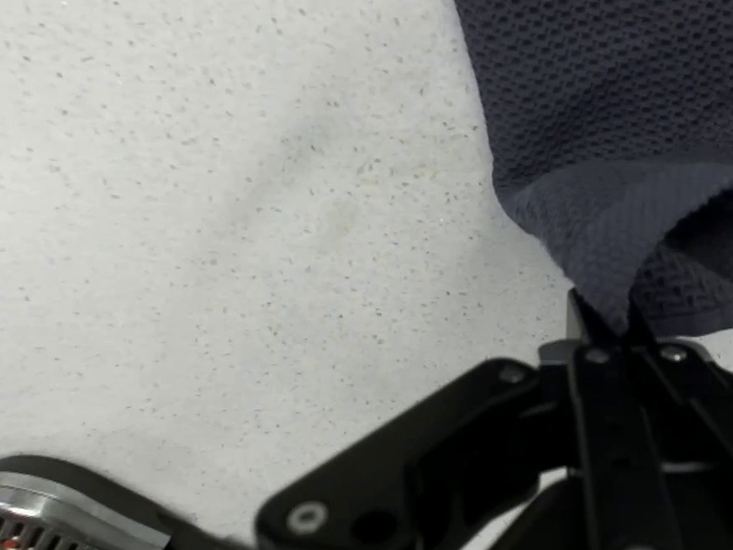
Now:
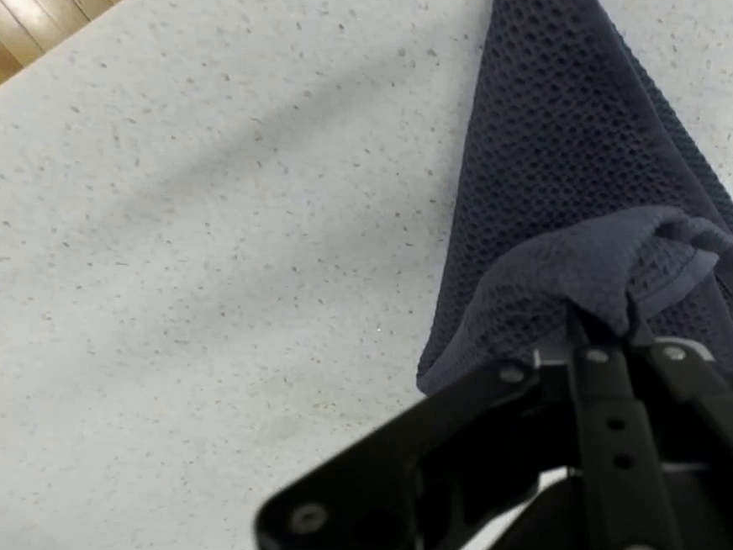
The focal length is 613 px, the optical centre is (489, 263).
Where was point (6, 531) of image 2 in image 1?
[145, 456]
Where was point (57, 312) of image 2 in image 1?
[61, 156]
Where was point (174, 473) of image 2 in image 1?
[259, 325]
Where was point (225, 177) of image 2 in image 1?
out of view
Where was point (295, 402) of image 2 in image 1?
[336, 175]
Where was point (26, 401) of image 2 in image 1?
[88, 287]
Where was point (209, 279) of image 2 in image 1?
[177, 37]
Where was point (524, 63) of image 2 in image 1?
out of view
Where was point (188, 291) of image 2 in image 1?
[165, 65]
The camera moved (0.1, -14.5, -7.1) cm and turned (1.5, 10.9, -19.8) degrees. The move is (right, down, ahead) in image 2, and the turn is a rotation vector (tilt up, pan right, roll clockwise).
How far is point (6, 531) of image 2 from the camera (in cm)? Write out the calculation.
Match in image 1: (145, 456)
Lens distortion: small
With the camera's turn undone = (145, 456) rotated by (-1.5, -10.9, 19.8) degrees = (-89, 333)
Parallax in y = 333 - 531 = -198 px
Pixels from centre = 333 - 263 = 70 px
Depth = (focal length · move down - pixels from centre · move ahead) / parallax = (613 · (-14.5) - 70 · (-7.1)) / (-198) = (-8888.5 - (-497)) / (-198) = -8391.5 / (-198) = 42.4 cm
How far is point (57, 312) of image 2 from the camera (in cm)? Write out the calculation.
Match in image 1: (61, 156)
Lens distortion: small
With the camera's turn undone = (61, 156) rotated by (-1.5, -10.9, 19.8) degrees = (-61, -26)
Parallax in y = -26 - 312 = -338 px
Pixels from centre = -26 - 263 = -289 px
Depth = (focal length · move down - pixels from centre · move ahead) / parallax = (613 · (-14.5) - (-289) · (-7.1)) / (-338) = (-8888.5 - 2051.9) / (-338) = -10940.4 / (-338) = 32.4 cm
